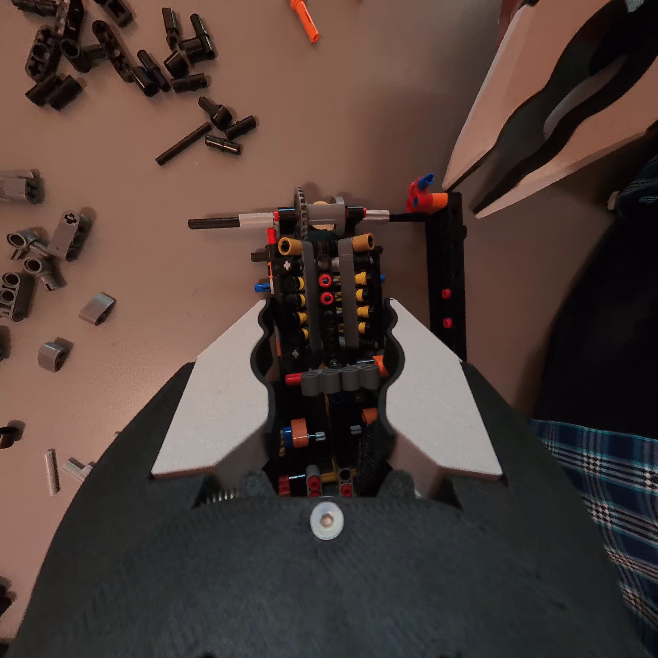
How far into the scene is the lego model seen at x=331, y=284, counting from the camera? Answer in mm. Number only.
125
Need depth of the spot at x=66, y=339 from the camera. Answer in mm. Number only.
140
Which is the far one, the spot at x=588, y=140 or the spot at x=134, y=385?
spot at x=134, y=385
